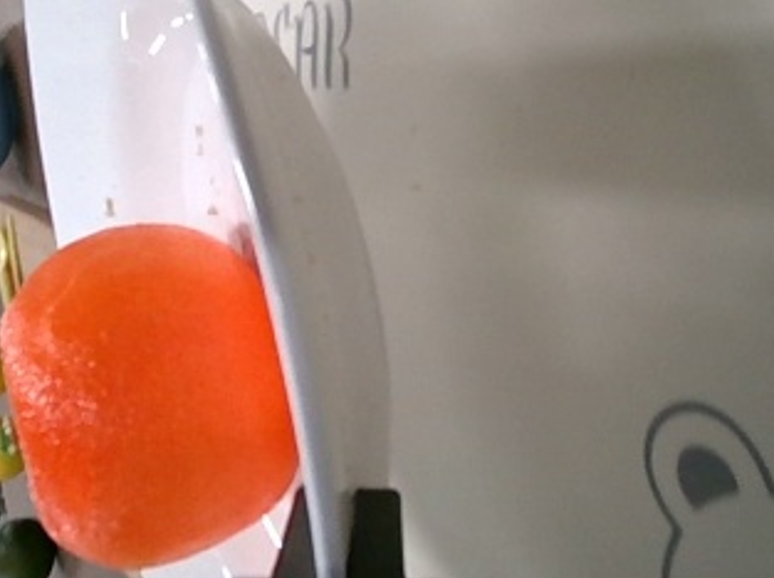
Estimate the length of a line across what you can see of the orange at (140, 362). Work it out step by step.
Actual span ≈ 6.6 cm
Edges: (111, 231), (183, 554)
Span in pixels = √((183 - 111)² + (554 - 231)²) = 331 px
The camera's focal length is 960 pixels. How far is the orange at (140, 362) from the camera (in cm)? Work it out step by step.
Distance from the camera = focal length × actual span / span in pixels = 960 × 6.6 / 331 = 19.1 cm
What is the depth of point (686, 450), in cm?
19.5
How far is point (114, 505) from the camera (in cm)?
17.7
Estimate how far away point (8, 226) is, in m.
0.766
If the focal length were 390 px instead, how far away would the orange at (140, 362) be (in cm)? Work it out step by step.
Distance from the camera = focal length × actual span / span in pixels = 390 × 6.6 / 331 = 7.8 cm
